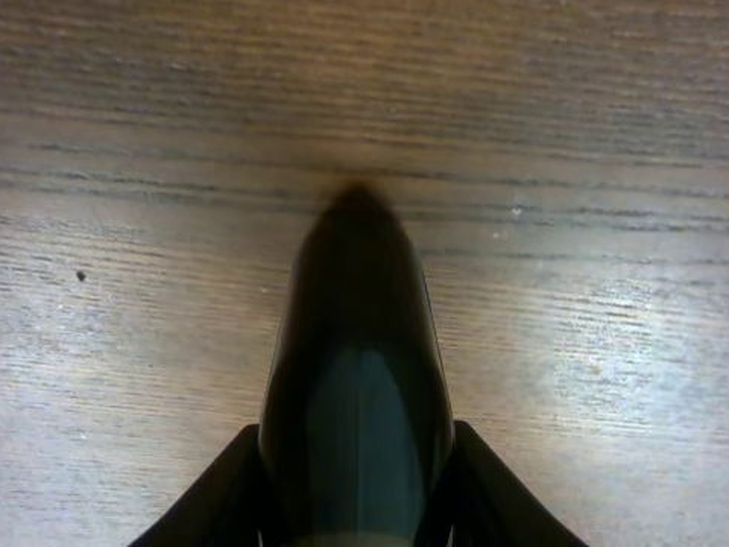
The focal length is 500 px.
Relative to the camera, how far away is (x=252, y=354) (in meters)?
0.155

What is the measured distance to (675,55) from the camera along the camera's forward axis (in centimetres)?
11.2

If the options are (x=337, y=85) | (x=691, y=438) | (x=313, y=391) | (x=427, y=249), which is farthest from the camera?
(x=691, y=438)

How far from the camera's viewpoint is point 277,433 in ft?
0.257

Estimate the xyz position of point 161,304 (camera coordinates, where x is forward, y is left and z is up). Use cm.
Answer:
(14.6, 6.0, -0.9)

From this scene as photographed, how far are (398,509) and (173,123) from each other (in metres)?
0.101

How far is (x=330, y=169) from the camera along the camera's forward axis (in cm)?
12.5

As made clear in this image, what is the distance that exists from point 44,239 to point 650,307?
0.175m

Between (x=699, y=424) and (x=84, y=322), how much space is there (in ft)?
0.672

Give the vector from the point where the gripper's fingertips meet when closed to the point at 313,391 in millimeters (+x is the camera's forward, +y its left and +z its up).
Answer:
(-16, 7, 15)

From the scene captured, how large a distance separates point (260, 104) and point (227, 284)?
0.172 ft

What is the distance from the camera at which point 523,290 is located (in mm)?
142

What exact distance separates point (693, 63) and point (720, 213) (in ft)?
0.136

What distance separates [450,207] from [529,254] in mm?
27

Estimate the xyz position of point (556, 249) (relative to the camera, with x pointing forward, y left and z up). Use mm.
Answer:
(136, -53, 6)

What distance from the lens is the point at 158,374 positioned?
6.28 inches

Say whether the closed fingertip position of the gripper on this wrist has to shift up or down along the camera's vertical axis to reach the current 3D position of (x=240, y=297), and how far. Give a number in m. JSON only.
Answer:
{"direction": "up", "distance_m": 0.027}

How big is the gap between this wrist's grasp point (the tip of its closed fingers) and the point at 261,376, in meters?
0.072

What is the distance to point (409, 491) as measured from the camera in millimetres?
73

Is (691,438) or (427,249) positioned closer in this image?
(427,249)

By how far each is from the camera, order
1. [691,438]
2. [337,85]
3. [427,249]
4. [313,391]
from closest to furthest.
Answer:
[313,391] < [337,85] < [427,249] < [691,438]

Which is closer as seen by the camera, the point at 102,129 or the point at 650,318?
the point at 102,129

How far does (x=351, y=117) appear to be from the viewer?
119 mm

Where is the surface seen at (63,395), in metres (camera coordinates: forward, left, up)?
(0.165, 0.102, -0.041)

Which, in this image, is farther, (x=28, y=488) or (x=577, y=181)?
(x=28, y=488)

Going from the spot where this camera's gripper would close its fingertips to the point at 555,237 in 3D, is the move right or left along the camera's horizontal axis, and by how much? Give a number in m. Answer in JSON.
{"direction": "right", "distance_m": 0.053}

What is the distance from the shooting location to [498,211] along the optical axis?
130 mm
